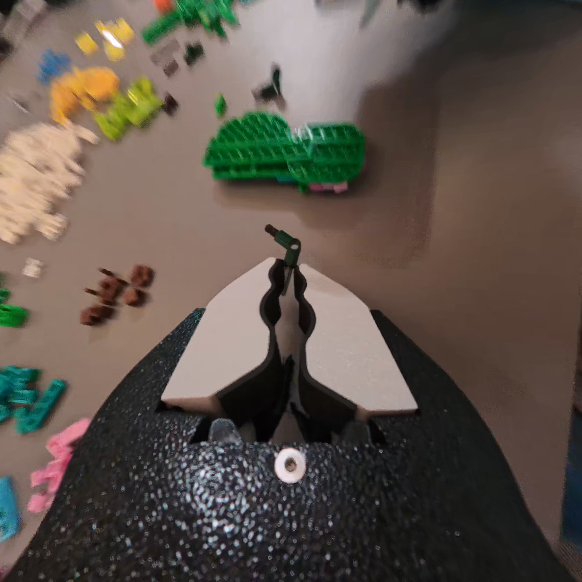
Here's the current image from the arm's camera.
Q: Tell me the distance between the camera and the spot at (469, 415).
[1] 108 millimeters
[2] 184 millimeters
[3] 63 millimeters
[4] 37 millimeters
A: [3] 63 millimeters
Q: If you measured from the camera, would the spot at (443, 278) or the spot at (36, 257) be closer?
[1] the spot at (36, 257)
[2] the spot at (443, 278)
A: [2] the spot at (443, 278)
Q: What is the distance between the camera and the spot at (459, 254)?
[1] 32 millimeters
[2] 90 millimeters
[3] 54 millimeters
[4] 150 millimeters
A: [4] 150 millimeters
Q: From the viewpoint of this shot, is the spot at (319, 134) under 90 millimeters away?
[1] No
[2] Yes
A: [1] No
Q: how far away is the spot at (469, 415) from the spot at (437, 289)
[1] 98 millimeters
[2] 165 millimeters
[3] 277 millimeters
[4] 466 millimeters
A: [1] 98 millimeters
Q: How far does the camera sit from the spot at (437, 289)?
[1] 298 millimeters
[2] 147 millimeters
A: [2] 147 millimeters
